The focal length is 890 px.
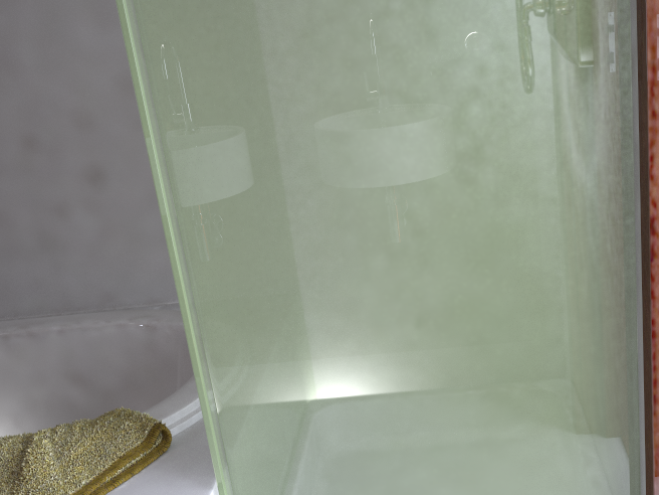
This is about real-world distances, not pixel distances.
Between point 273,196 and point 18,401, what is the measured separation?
1417mm

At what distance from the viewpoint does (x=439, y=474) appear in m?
1.56

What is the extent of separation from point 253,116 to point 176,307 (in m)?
1.26

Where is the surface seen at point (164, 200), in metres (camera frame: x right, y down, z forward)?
(-0.26, -0.07, 1.43)

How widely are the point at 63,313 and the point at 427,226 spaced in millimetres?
1548

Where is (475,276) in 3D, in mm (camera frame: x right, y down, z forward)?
(239, 47, 1443)

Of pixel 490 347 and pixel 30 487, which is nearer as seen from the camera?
pixel 490 347

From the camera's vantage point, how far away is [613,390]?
1.48 metres

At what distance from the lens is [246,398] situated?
156 cm

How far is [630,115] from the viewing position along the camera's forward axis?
1.34 m

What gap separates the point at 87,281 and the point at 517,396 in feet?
4.95

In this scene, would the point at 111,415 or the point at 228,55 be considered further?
the point at 111,415

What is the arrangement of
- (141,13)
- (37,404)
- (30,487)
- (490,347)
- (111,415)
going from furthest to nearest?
(37,404), (111,415), (30,487), (490,347), (141,13)

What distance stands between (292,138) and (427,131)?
0.21 m

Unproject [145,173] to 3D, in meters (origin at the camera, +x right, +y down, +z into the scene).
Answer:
(-0.50, -0.20, 2.49)

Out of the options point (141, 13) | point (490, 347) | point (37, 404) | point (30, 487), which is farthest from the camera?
point (37, 404)

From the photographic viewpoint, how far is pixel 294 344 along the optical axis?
151cm

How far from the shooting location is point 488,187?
140cm

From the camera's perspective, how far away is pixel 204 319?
59.7 inches

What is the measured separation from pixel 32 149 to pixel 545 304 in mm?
1614

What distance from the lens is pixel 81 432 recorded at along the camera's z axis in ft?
5.72

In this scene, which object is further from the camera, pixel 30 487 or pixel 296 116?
pixel 30 487

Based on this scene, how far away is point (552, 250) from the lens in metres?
1.42
